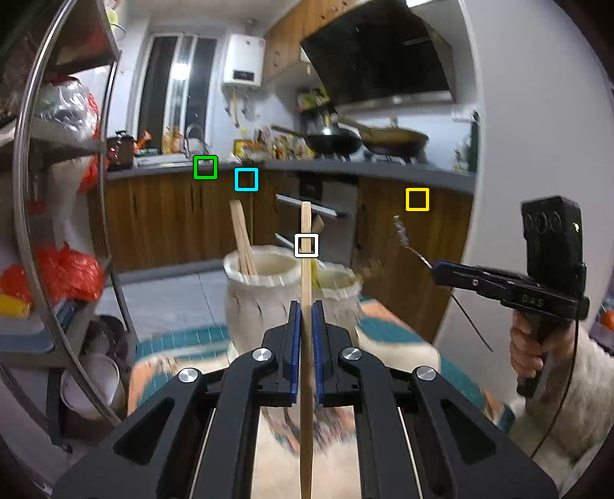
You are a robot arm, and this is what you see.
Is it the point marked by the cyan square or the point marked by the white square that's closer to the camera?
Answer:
Of the point marked by the cyan square and the point marked by the white square, the lower depth value goes to the point marked by the white square.
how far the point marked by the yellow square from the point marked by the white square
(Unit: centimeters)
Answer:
Between the point marked by the yellow square and the point marked by the white square, the distance is 52 centimetres.
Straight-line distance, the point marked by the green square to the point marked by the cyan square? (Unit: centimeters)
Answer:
As the crow flies, the point marked by the green square to the point marked by the cyan square is 30 centimetres.
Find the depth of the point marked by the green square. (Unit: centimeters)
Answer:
The camera's distance to the point marked by the green square comes out to 139 centimetres.
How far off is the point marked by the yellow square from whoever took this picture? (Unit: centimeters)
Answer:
Looking through the camera, the point marked by the yellow square is about 56 centimetres away.
